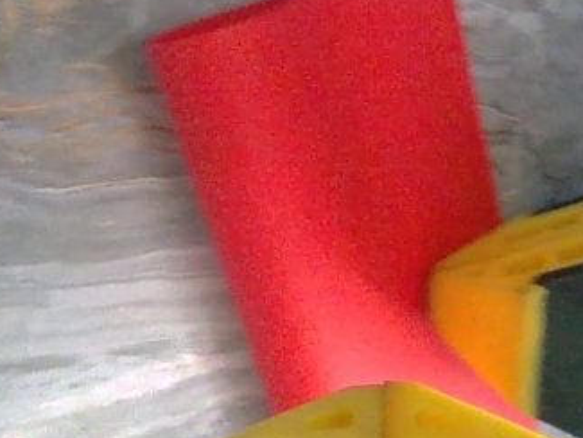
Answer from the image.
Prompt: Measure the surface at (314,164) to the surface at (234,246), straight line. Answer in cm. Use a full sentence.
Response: The real-world distance between the surface at (314,164) and the surface at (234,246) is approximately 2.7 cm.

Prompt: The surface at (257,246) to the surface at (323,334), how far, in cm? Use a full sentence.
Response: The distance separating the surface at (257,246) and the surface at (323,334) is roughly 3.3 cm.

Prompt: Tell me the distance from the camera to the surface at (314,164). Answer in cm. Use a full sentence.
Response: The camera's distance to the surface at (314,164) comes out to 16.7 cm.

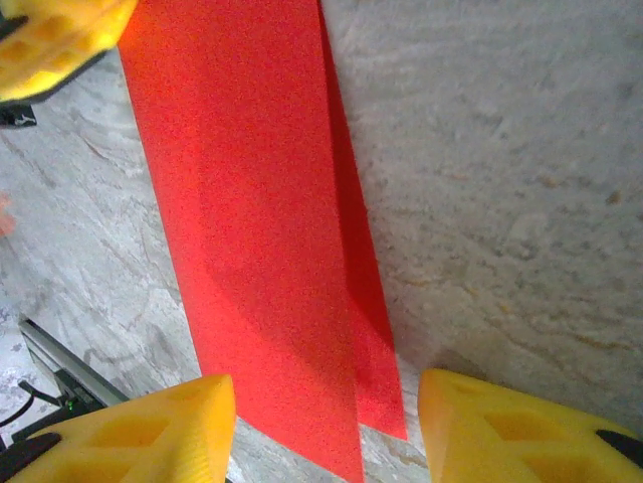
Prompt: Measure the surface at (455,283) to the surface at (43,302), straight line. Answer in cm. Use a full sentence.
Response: The real-world distance between the surface at (455,283) and the surface at (43,302) is approximately 46.4 cm.

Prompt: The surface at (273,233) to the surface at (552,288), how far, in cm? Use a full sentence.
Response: The distance separating the surface at (273,233) and the surface at (552,288) is roughly 7.3 cm.

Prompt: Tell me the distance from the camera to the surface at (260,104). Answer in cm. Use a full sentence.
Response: The camera's distance to the surface at (260,104) comes out to 10.2 cm.

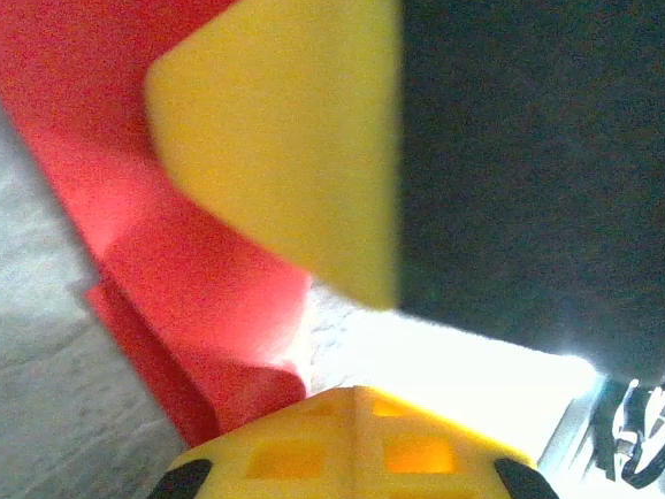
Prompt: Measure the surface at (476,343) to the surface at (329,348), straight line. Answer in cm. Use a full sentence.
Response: The real-world distance between the surface at (476,343) and the surface at (329,348) is approximately 6.5 cm.

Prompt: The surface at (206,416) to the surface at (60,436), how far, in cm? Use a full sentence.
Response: The distance separating the surface at (206,416) and the surface at (60,436) is roughly 2.2 cm.

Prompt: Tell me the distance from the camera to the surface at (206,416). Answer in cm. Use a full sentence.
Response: The camera's distance to the surface at (206,416) comes out to 7.7 cm.

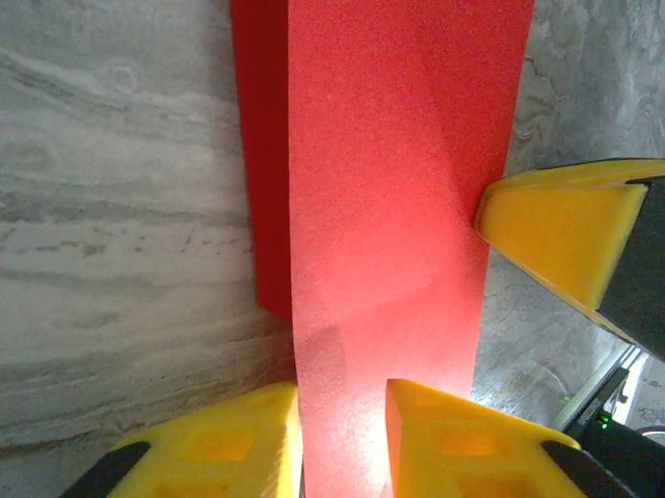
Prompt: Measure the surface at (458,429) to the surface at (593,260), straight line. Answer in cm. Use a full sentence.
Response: The real-world distance between the surface at (458,429) and the surface at (593,260) is approximately 6.5 cm.

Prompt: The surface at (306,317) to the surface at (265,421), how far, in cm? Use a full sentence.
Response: The distance separating the surface at (306,317) and the surface at (265,421) is roughly 2.5 cm.

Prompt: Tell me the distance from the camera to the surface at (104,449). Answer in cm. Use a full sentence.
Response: The camera's distance to the surface at (104,449) comes out to 7.4 cm.

